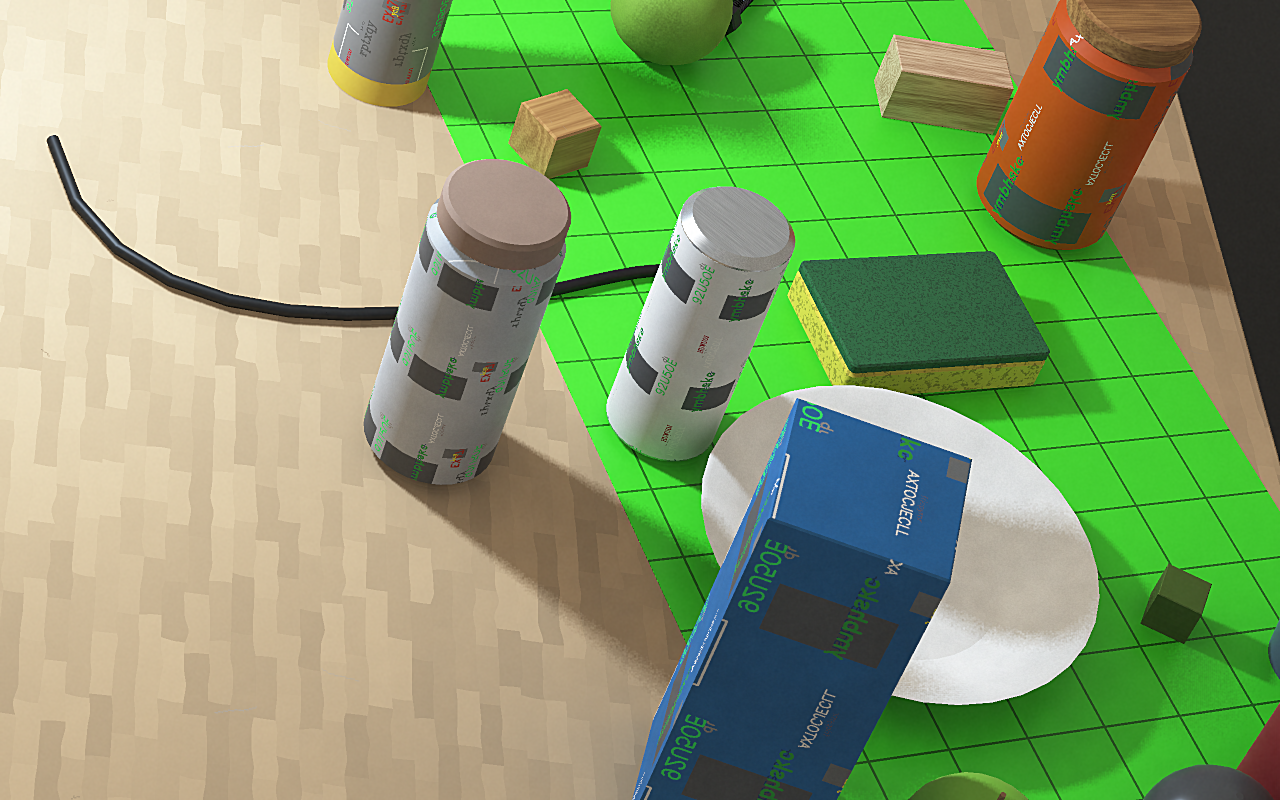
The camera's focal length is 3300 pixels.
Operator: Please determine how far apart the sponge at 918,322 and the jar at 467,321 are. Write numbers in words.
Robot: thirty centimetres
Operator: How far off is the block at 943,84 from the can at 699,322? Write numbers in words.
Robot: thirty-four centimetres
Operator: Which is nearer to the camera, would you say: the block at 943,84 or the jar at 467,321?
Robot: the jar
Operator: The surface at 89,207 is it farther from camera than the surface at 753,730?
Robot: yes
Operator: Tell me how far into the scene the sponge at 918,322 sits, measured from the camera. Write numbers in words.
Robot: one hundred sixty-two centimetres
